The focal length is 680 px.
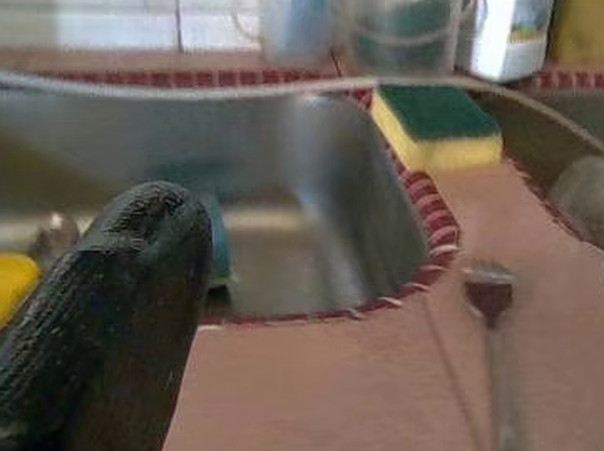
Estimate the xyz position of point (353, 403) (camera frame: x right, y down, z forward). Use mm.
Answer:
(21, 70, 274)

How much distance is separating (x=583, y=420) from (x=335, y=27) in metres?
0.419

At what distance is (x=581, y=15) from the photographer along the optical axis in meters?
0.636

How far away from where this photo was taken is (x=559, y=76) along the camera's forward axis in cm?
62.6

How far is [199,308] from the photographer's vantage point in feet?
0.332

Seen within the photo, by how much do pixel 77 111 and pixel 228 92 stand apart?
0.128 meters

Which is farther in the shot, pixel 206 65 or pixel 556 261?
pixel 206 65

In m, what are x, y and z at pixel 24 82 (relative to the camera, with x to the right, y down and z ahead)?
(-0.227, -0.119, 0.570)

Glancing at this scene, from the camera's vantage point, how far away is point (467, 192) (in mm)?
422

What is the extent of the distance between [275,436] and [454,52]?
412 mm

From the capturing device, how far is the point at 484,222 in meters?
0.391

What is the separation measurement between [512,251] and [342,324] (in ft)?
0.378

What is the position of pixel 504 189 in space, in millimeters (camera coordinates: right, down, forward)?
(131, -24, 427)

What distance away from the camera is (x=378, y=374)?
0.942ft

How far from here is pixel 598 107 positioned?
2.064 feet

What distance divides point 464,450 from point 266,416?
0.076 m

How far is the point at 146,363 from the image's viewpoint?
7.9cm

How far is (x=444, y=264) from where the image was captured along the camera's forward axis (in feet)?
1.171

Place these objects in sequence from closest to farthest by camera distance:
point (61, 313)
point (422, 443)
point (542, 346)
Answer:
point (61, 313), point (422, 443), point (542, 346)

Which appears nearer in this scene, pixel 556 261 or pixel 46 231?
pixel 556 261

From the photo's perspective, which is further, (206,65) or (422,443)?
(206,65)

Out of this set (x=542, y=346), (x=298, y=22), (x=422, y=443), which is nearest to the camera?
(x=422, y=443)

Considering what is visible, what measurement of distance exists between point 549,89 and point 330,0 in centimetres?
22.5
